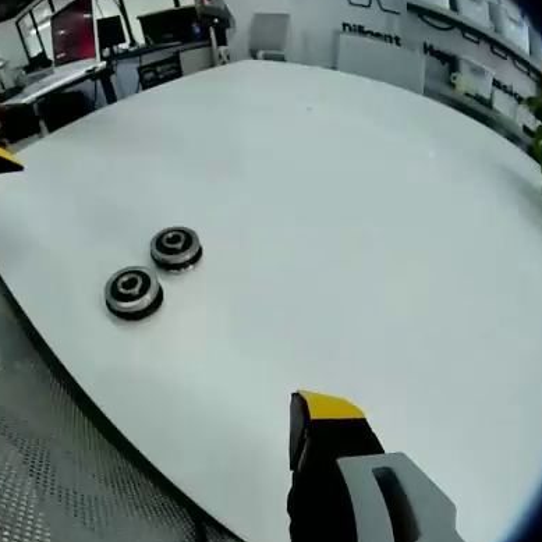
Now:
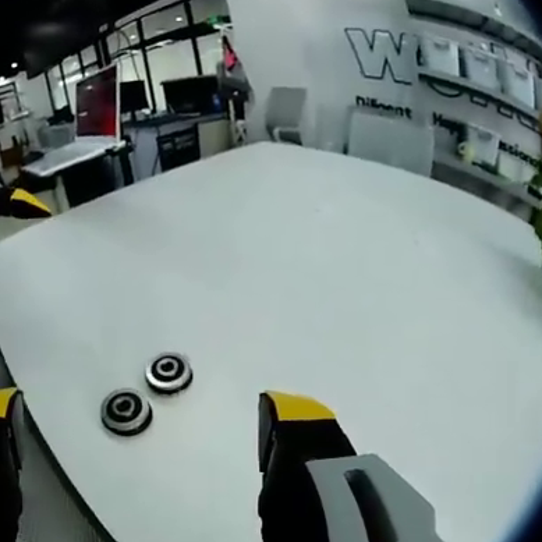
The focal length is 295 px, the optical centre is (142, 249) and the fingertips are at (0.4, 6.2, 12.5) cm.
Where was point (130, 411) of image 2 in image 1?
[137, 289]
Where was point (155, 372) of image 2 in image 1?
[161, 246]
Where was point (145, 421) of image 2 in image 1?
[155, 300]
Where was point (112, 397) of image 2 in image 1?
[116, 277]
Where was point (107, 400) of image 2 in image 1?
[111, 281]
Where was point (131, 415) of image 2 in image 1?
[139, 293]
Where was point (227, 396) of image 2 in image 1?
[240, 280]
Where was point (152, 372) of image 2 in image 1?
[158, 246]
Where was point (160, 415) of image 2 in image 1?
[171, 294]
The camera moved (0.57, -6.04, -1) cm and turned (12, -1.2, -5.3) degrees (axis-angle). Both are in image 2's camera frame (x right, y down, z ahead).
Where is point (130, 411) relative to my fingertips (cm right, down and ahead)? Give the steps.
Match in image 1: (137, 289)
Lens distortion: too large to triangulate
Estimated depth ~ 22.1 cm
Right of the camera ~ -1.0 cm
Down from the camera ~ 13.6 cm
Offset = (right, down, depth) - fingertips = (-1.0, 13.6, 22.1) - (0.4, 6.2, 12.5) = (-1.4, 7.4, 9.6) cm
Between the fingers? no
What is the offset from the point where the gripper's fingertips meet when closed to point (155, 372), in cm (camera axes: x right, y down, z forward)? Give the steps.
Match in image 1: (161, 246)
Lens distortion: too large to triangulate
Estimated depth ~ 25.5 cm
Right of the camera ~ 1.2 cm
Down from the camera ~ 11.4 cm
Offset = (right, down, depth) - fingertips = (1.2, 11.4, 25.5) - (0.4, 6.2, 12.5) = (0.8, 5.2, 13.0) cm
Between the fingers? no
